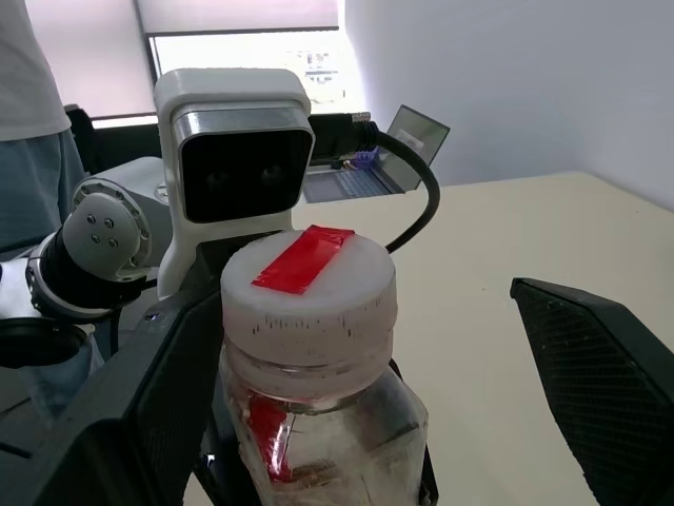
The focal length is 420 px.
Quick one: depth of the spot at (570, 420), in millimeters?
78mm
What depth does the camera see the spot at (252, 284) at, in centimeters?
8.7cm
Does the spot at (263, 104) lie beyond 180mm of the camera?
no
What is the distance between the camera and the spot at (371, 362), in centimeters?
8.9cm
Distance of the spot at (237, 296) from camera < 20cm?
yes
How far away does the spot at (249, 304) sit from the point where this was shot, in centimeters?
8.2cm
